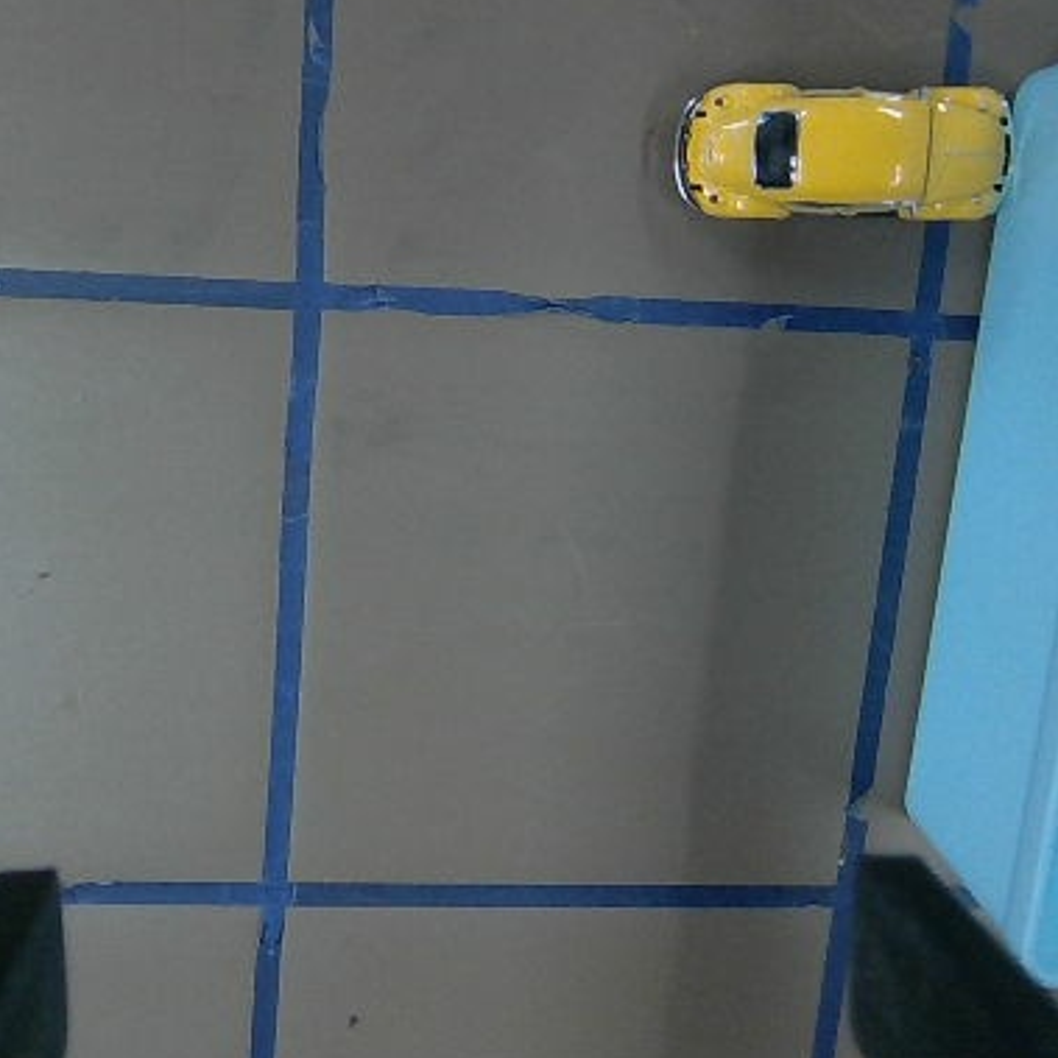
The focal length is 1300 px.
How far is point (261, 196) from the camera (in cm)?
47.2
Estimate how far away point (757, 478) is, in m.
0.507
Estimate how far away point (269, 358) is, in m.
0.483
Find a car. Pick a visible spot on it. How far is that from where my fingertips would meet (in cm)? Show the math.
Where the fingertips would meet: at (447, 891), depth ≈ 16.0 cm
Car: at (766, 152), depth ≈ 45.2 cm
Ahead = object depth - fingertip depth = 45.2 - 16.0 = 29.2 cm
Right of the fingertips ≈ 13.2 cm
Down from the fingertips ≈ -15.2 cm
Distance = √(ahead² + right² + down²) = √(29.2² + 13.2² + (-15.2)²) = 35.5 cm
